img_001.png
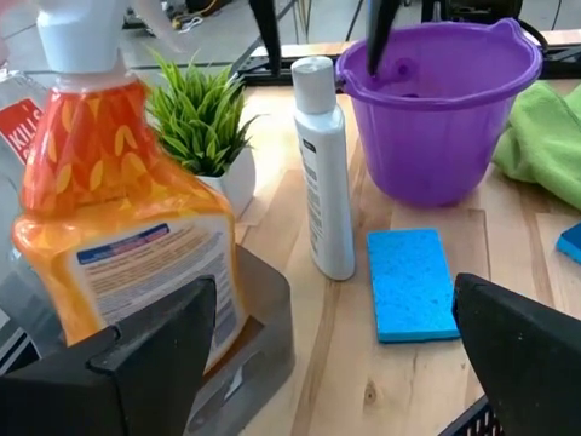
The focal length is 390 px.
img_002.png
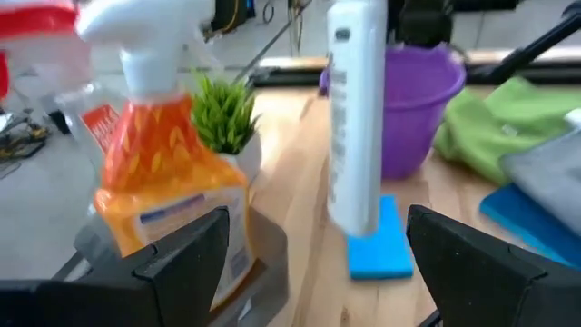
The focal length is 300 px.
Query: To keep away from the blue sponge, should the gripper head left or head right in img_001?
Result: left
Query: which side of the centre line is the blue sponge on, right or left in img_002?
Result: right
